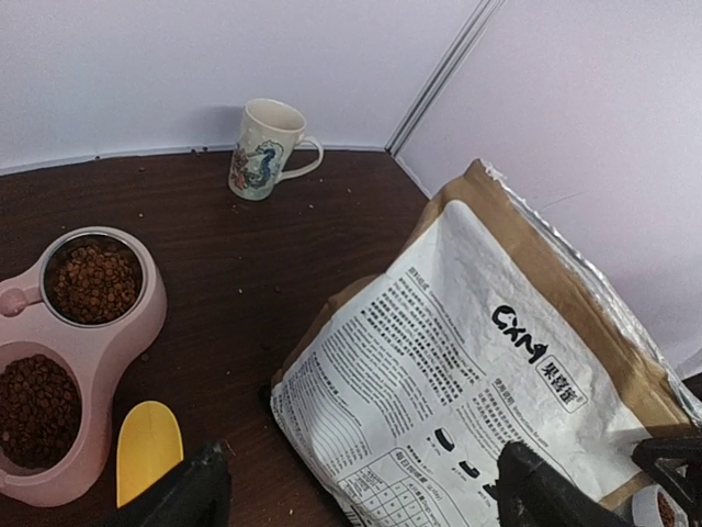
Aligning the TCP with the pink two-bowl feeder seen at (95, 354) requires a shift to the left.
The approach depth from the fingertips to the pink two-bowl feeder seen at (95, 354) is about 0.15 meters.
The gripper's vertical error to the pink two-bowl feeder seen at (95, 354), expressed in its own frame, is 0.09 meters down.
